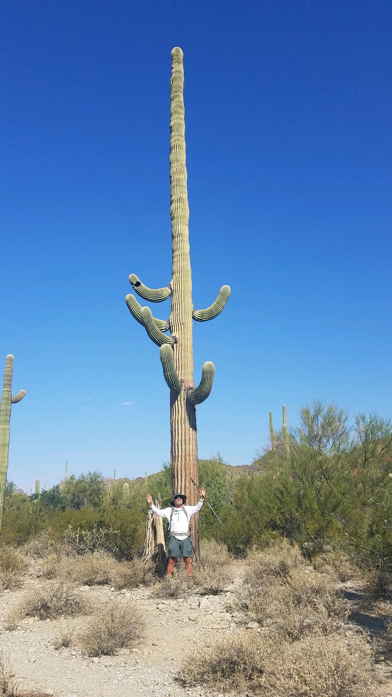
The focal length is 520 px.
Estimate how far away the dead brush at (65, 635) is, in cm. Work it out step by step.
Edges: (60, 623), (60, 649)
Actual size parallel to the image plane ≈ 29.2 cm
Apparent size = 649 − 623 = 26 px
Distance = focal length × actual size ÷ apparent size = 520 × 29.2 ÷ 26 = 584.0 cm
